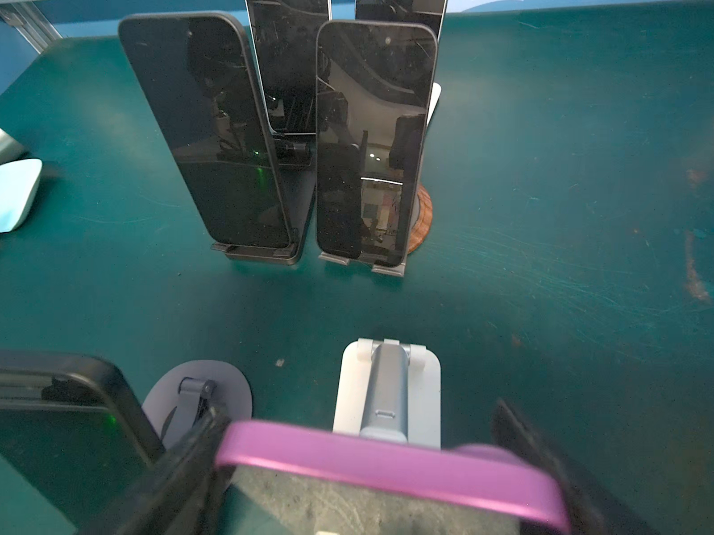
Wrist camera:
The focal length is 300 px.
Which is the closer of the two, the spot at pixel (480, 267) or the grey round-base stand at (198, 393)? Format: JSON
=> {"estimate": "grey round-base stand at (198, 393)"}
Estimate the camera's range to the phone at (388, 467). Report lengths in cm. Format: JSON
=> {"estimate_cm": 6}
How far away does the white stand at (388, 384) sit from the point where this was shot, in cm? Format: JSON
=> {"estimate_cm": 16}
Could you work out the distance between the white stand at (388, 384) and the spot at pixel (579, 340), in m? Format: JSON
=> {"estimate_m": 0.15}
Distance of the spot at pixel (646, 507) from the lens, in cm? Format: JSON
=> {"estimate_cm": 17}
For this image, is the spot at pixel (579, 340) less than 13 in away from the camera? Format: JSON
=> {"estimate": true}
